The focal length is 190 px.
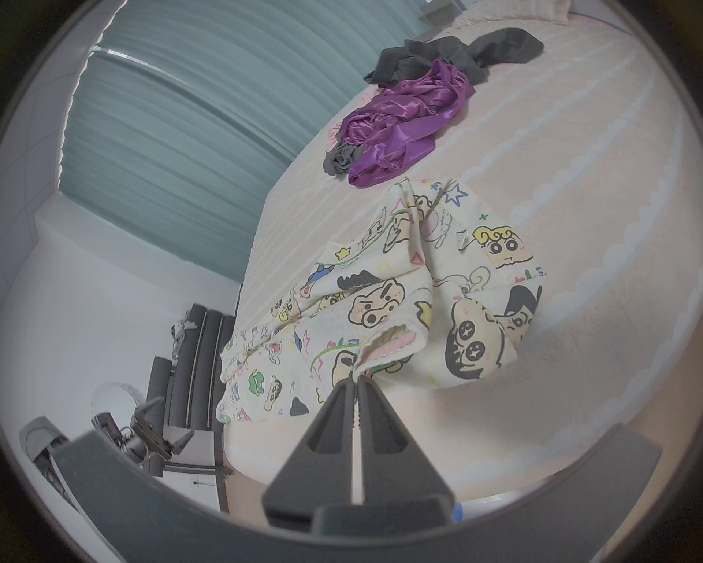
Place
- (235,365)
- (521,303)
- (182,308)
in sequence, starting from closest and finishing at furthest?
(521,303) → (235,365) → (182,308)

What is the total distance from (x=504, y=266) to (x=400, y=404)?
0.13 m

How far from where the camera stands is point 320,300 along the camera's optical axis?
204mm

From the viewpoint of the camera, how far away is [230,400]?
33.8 cm

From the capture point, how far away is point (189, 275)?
66.17 inches

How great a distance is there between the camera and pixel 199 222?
1503mm

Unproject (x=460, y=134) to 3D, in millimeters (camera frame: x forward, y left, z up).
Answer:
(191, -147, 197)

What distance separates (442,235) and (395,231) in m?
0.05

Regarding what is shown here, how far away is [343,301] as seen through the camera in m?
0.17

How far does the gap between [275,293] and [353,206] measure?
9.11 inches

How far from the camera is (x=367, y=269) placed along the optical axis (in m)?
0.15

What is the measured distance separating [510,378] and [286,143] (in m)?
1.71

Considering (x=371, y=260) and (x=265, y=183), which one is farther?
(x=265, y=183)

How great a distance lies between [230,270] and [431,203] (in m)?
2.38

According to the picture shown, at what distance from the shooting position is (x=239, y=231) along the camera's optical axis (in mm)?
1725

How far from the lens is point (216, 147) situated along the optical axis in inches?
43.18

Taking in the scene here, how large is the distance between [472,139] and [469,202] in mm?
109

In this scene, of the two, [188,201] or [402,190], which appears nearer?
[402,190]

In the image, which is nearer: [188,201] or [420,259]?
[420,259]

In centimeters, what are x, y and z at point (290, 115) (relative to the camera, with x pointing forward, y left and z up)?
(107.4, 44.5, 122.0)

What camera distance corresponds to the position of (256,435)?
0.779 ft

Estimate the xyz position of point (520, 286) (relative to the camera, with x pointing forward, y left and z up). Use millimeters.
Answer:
(101, -113, -3)

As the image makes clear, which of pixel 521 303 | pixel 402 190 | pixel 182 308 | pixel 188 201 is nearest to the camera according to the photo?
pixel 521 303
